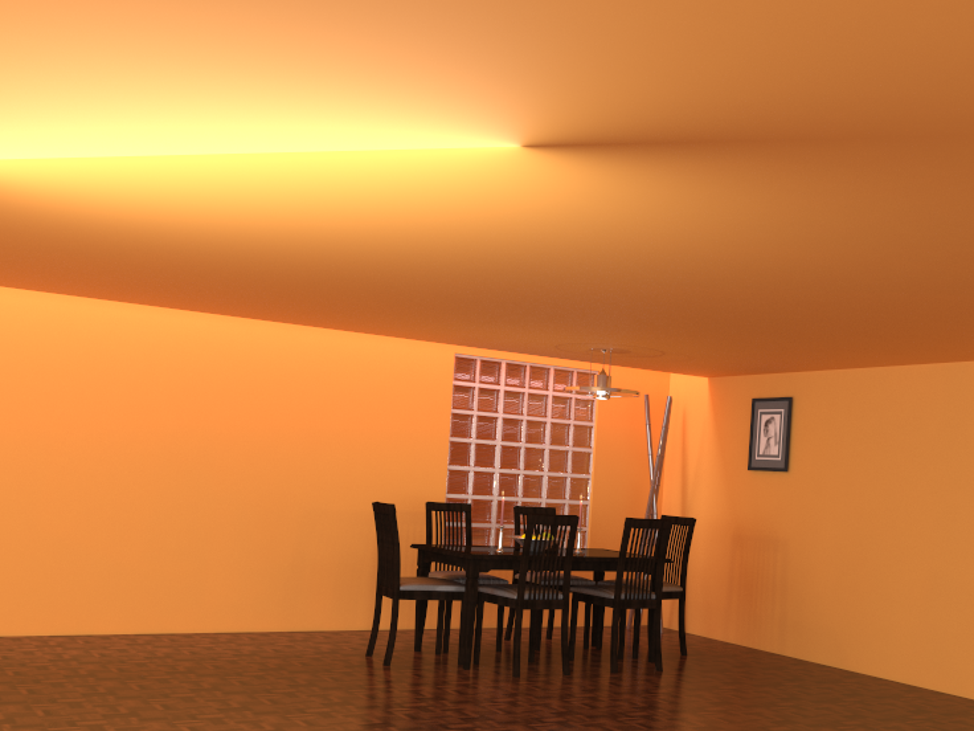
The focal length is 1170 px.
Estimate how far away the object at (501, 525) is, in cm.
618.5
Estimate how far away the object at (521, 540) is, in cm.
639.5
